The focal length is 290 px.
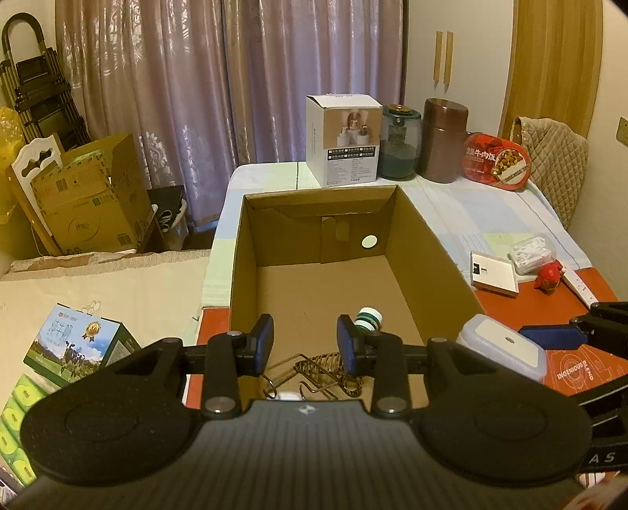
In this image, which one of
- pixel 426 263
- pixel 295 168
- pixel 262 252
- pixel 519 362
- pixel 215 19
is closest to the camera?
pixel 519 362

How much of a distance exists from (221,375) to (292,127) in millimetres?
1497

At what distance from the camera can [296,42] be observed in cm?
116.0

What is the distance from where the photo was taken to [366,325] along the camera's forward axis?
13.00 inches

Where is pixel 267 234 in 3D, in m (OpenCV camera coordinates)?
(-0.055, -0.021, 0.404)

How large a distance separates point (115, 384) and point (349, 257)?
0.408 meters

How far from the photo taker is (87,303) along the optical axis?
2.343 feet

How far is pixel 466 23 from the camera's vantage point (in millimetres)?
658

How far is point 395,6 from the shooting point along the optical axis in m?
1.013

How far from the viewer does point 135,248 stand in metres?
0.972

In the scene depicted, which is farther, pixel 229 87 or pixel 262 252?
pixel 229 87

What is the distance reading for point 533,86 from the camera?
0.567 m

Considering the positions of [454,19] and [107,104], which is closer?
[454,19]

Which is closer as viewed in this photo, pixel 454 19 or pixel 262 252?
pixel 262 252

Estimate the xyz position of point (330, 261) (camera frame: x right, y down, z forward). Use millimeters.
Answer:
(36, 19, 449)

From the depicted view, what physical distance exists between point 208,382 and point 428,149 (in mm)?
696

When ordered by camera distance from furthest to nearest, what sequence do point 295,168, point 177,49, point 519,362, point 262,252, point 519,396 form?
point 177,49 > point 295,168 > point 262,252 > point 519,362 > point 519,396

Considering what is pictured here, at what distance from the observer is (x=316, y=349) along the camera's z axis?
0.338 m

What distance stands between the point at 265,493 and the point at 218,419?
23 mm

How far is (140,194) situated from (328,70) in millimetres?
1041

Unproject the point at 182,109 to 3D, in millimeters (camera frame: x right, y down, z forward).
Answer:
(-651, -729, 1306)

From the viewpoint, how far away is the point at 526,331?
163 mm

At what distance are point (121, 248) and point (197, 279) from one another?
0.428 m
